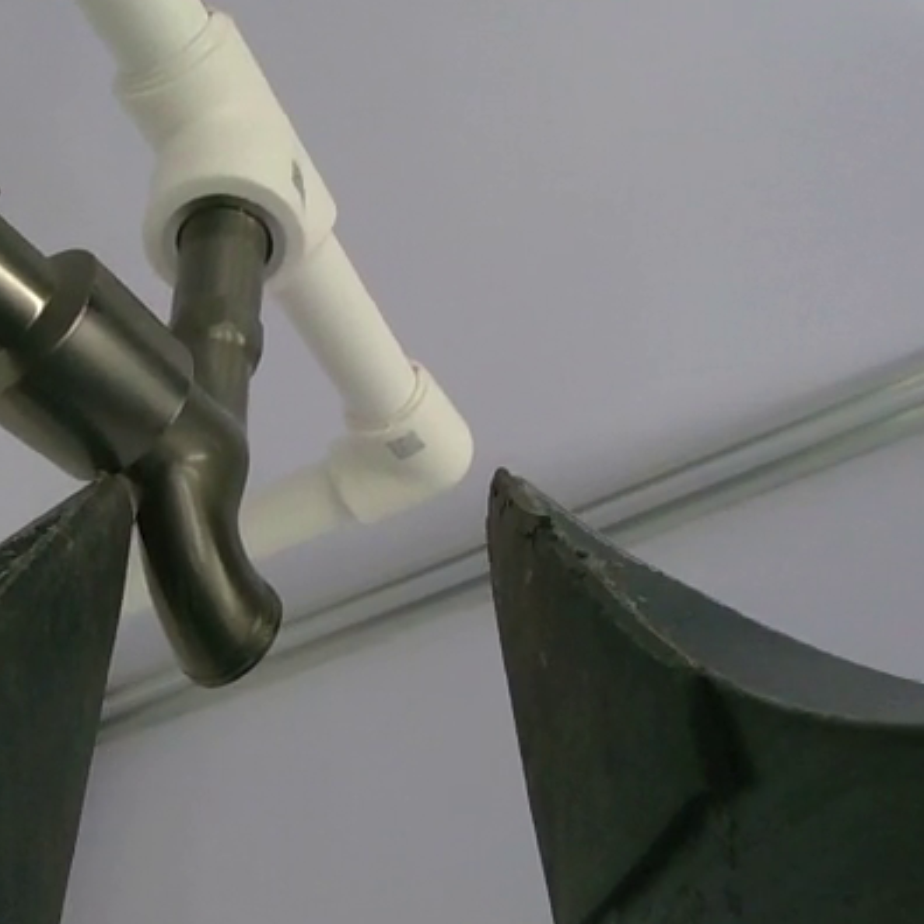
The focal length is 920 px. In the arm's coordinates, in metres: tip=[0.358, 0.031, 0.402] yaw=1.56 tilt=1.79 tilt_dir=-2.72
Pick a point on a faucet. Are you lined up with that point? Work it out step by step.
Faucet: pixel (68, 362)
Where the gripper would land, going straight down: (226, 543)
Offset right in the image ≈ -0.040 m
Offset up in the image ≈ -0.002 m
Image right, in the arm's axes = (cos(yaw), sin(yaw)) = (cos(1.56), sin(1.56)) = (0.011, 1.000)
Image up, in the arm's axes = (-sin(yaw), cos(yaw)) = (-1.000, 0.011)
Move = offset right × image right + offset up × image up = -0.040 × (0.011, 1.000) + (-0.002) × (-1.000, 0.011) = (0.002, -0.040) m
New position = tip + move = (0.358, 0.031) + (0.002, -0.040) = (0.360, -0.009) m
Length of the move = √(0.002² + (-0.040)²) = 0.040 m
Lined up (within 0.02 m)? 0.040 ≥ 0.02, so no
